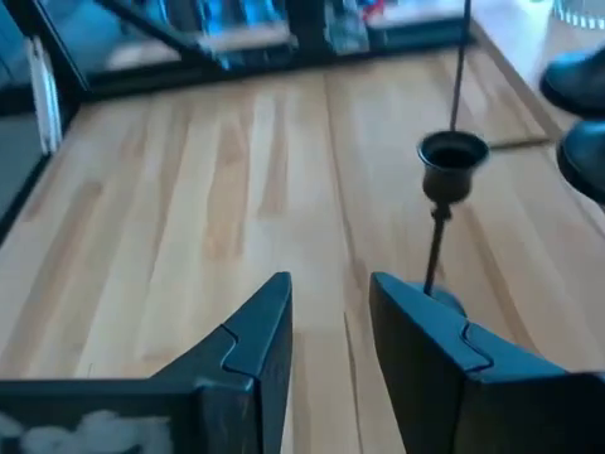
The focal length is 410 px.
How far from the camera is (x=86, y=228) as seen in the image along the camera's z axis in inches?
17.42

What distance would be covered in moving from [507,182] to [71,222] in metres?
0.46

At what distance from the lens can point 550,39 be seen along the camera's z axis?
0.29 meters

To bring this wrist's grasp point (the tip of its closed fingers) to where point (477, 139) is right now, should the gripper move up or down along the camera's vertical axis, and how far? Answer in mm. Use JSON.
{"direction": "up", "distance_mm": 60}

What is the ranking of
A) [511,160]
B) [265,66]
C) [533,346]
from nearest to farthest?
1. [533,346]
2. [511,160]
3. [265,66]

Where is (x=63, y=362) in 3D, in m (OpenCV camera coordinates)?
(-0.199, 0.113, 0.338)

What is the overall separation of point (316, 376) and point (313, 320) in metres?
0.05

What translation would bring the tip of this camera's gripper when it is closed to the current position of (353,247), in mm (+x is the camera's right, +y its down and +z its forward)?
(36, 1, 265)

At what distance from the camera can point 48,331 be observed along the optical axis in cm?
36.1

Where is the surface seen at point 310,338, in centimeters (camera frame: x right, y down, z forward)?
(0.6, 8.8, 32.2)

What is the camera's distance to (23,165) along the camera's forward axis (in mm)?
541

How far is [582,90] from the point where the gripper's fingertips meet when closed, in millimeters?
208

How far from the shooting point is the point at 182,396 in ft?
0.11

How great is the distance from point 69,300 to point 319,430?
0.854ft

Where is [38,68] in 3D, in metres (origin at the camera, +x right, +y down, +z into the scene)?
(-0.360, -0.215, 0.550)

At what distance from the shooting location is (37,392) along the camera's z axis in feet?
0.11

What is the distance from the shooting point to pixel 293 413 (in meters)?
0.29

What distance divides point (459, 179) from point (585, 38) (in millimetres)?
193

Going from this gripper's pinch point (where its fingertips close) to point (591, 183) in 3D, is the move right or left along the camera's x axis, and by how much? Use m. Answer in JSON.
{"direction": "right", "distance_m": 0.125}

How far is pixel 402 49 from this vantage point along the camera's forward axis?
1.914 feet

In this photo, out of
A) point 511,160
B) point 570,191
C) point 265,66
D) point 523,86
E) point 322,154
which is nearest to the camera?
point 523,86

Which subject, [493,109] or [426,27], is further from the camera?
[426,27]

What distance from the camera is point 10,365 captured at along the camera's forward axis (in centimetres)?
34.3

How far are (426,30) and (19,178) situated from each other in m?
0.59

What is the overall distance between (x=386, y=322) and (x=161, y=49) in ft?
2.32

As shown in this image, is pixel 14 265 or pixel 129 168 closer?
pixel 14 265

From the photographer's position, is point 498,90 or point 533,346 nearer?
point 533,346
